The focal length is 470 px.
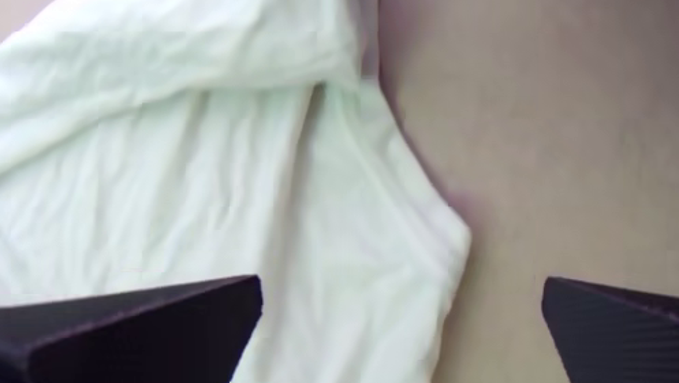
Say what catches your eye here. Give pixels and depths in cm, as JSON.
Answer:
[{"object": "shirt", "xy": [160, 186], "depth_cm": 23.7}]

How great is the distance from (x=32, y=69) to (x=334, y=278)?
0.759 ft

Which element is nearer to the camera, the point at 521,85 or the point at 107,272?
the point at 521,85

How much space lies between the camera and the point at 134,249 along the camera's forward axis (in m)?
0.250

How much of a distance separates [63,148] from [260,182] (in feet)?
0.487

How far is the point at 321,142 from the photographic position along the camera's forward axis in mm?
209

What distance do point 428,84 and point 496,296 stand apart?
3.82 inches

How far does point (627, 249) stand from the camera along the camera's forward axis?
0.173m

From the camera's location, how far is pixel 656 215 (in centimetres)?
16.8

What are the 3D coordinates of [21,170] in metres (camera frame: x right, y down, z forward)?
(-0.228, -0.012, 0.278)

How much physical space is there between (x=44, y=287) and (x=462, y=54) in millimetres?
312

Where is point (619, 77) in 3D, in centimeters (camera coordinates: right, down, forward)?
(11.5, -4.7, 16.5)

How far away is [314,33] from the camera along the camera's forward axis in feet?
0.551

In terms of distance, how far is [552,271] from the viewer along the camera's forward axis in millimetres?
185

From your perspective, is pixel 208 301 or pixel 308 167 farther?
pixel 308 167

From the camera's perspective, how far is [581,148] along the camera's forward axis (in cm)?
17.5

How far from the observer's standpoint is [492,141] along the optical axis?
18.6 cm

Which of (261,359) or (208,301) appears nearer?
(208,301)
